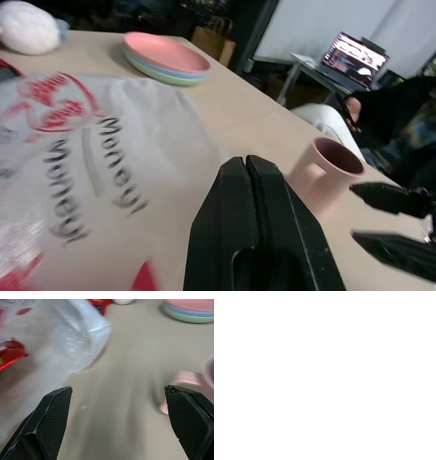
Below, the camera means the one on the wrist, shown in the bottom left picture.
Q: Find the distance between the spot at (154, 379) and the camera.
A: about 23.2cm
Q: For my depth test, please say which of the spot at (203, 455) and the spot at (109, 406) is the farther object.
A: the spot at (109, 406)
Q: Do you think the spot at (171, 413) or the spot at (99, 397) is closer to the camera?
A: the spot at (171, 413)
